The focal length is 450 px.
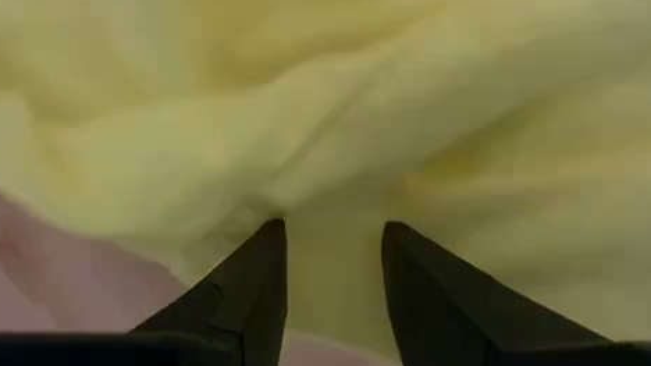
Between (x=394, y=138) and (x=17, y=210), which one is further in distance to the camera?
(x=17, y=210)

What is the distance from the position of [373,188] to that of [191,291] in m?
0.062

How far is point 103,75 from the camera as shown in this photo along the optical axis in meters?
0.124

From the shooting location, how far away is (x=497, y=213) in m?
0.116

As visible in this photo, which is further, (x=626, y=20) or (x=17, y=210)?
(x=17, y=210)

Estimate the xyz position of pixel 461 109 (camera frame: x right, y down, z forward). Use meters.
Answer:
(0.032, -0.017, 0.108)

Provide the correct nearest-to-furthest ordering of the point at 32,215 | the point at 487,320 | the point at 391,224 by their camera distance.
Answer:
the point at 487,320 → the point at 391,224 → the point at 32,215

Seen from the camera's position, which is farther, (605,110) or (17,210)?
(17,210)

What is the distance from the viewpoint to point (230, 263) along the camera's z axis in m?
0.078

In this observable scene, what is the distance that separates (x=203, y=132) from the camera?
116 millimetres

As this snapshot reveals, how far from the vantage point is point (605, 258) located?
11.6 cm

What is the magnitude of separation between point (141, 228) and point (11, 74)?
6.3 centimetres

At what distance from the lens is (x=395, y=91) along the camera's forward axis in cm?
10.6

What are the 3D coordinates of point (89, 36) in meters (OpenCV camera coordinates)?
(-0.067, -0.041, 0.122)

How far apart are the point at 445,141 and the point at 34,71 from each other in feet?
0.388

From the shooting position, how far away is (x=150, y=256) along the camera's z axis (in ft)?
0.437

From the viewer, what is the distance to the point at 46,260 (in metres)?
0.146

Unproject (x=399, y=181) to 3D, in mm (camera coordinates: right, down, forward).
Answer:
(19, 0, 117)

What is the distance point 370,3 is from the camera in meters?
0.111

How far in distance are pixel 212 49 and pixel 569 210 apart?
0.099 m

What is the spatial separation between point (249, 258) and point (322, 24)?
6.4 cm

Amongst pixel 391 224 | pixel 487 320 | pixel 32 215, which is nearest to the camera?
pixel 487 320
